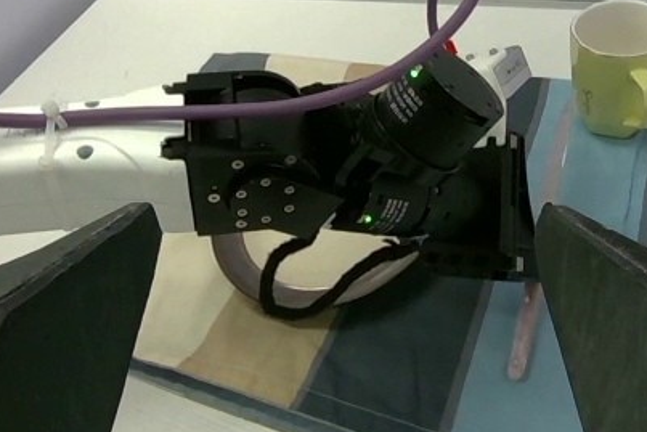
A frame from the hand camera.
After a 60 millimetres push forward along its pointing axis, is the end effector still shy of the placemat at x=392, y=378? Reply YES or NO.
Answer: YES
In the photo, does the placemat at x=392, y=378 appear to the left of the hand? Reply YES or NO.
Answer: NO
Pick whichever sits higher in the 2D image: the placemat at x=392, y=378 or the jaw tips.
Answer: the jaw tips
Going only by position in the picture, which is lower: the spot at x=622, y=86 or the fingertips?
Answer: the fingertips
